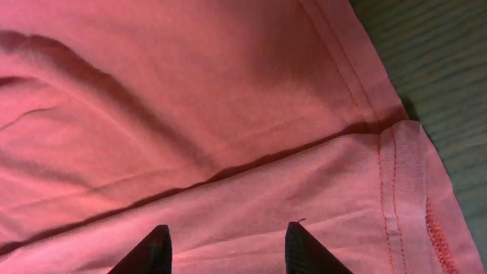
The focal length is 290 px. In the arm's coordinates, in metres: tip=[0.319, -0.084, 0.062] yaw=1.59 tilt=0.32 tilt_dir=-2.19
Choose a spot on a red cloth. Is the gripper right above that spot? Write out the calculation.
Red cloth: at (181, 105)
Where the gripper would land: (259, 173)
Error right in the picture ~ -0.047 m
Error up in the picture ~ 0.036 m
Picture right, in the arm's axes = (cos(yaw), sin(yaw)) = (cos(1.59), sin(1.59)) = (-0.019, 1.000)
Picture up, in the arm's axes = (-sin(yaw), cos(yaw)) = (-1.000, -0.019)
Move = error right * picture right + error up * picture up = -0.047 * (-0.019, 1.000) + 0.036 * (-1.000, -0.019) = (-0.035, -0.048) m
Goal = tip + move = (0.319, -0.084) + (-0.035, -0.048) = (0.284, -0.132) m
Distance to move = sqrt((-0.035)**2 + (-0.048)**2) = 0.059 m
Lined up (within 0.02 m)? 0.059 >= 0.02, so no
